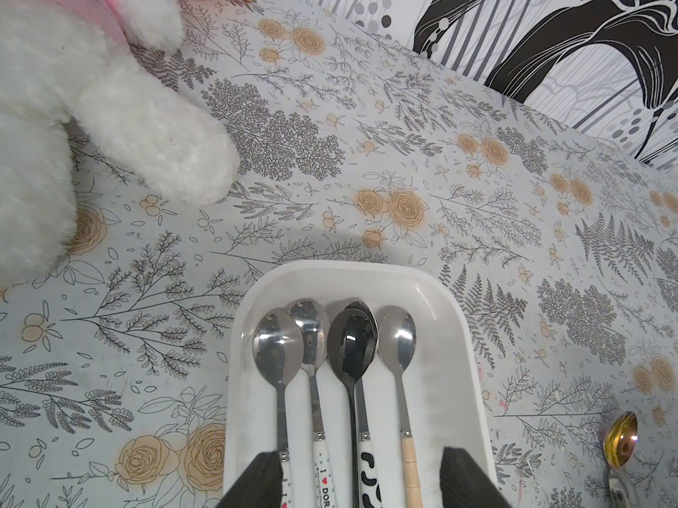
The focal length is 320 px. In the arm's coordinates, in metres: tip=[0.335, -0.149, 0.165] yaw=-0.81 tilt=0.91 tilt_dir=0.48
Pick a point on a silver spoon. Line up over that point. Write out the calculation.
Silver spoon: at (309, 315)
Where the gripper would land: (287, 439)
Gap right in the picture ≈ 0.005 m
Gap up in the picture ≈ 0.079 m
Picture right, in the arm's axes = (cos(yaw), sin(yaw)) = (cos(-0.81), sin(-0.81)) = (0.689, -0.724)
Picture up, in the arm's axes = (-sin(yaw), cos(yaw)) = (0.724, 0.689)
Move = gap right × picture right + gap up × picture up = 0.005 × (0.689, -0.724) + 0.079 × (0.724, 0.689) = (0.061, 0.051) m
New position = tip + move = (0.335, -0.149) + (0.061, 0.051) = (0.396, -0.098) m
Distance to move = √(0.061² + 0.051²) = 0.080 m
Lined up to begin with (within 0.02 m)? 0.080 ≥ 0.02, so no
